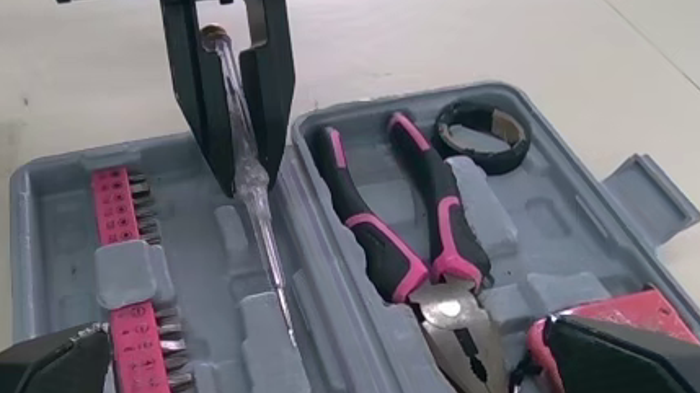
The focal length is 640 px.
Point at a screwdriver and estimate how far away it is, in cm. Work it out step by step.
Location: (252, 176)
Opposite edges: (217, 26), (276, 296)
Apparent span = sqrt((276 - 217)^2 + (296 - 26)^2) = 276 px
Actual span: about 10.5 cm
Distance = focal length * actual span / apparent span = 640 * 10.5 / 276 = 24.3 cm
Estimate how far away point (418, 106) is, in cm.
31.2
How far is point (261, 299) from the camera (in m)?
0.24
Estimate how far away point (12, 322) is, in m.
0.24
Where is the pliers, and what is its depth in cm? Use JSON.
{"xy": [439, 289], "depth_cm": 24.4}
